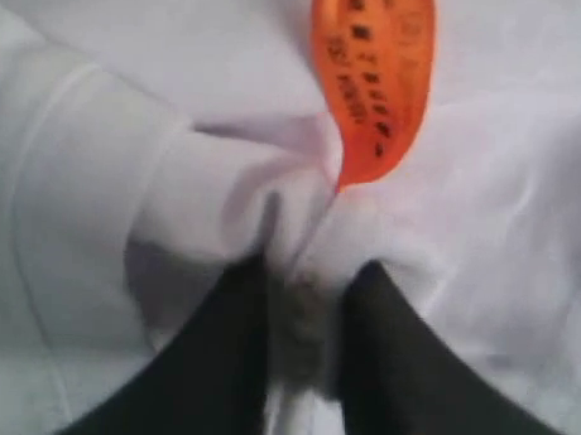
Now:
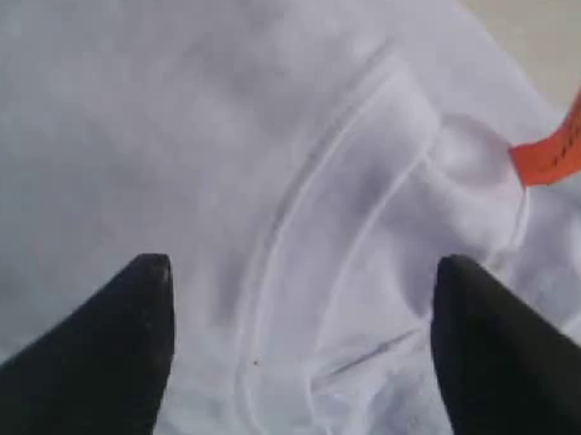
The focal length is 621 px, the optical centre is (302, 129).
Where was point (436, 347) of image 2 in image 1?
on the gripper
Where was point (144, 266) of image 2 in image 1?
on the gripper
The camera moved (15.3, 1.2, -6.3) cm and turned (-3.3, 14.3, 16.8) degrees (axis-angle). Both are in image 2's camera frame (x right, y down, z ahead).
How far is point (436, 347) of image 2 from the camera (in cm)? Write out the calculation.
In image 1: it moves with the camera, so can't triangulate
Estimated depth ≈ 11.7 cm
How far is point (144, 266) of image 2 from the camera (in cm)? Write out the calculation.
In image 1: it moves with the camera, so can't triangulate
Estimated depth ≈ 10.8 cm
